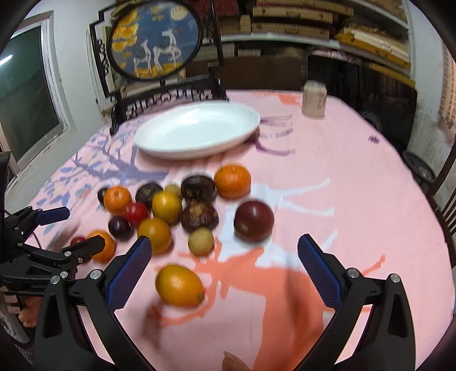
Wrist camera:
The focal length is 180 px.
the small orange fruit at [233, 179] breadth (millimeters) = 42
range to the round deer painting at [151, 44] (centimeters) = 36.3
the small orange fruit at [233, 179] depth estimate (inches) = 7.8
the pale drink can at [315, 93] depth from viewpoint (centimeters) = 34.5
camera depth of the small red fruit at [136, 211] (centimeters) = 17.5
